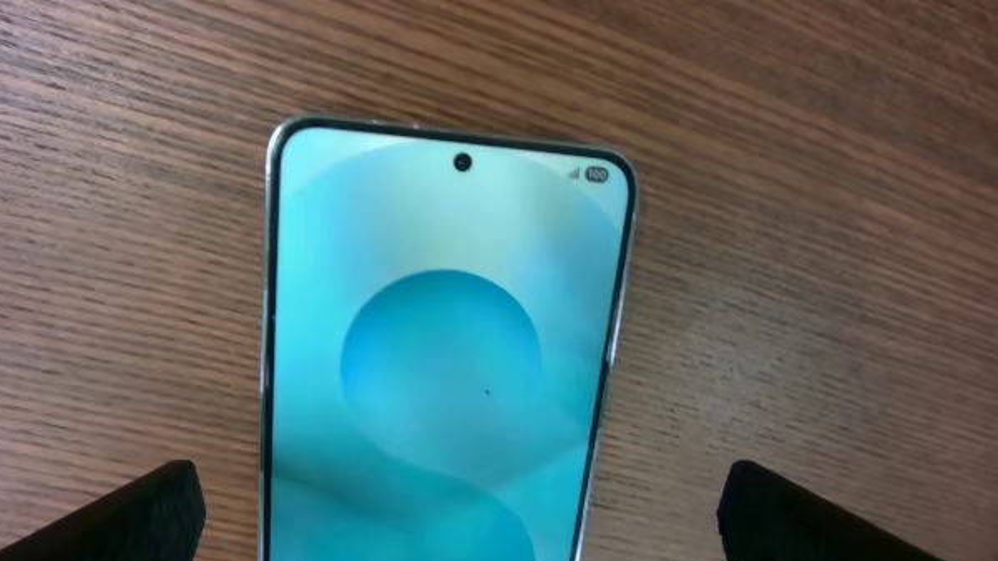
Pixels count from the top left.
- Within 10 mm, is the end effector aimed at the phone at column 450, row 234?
- No
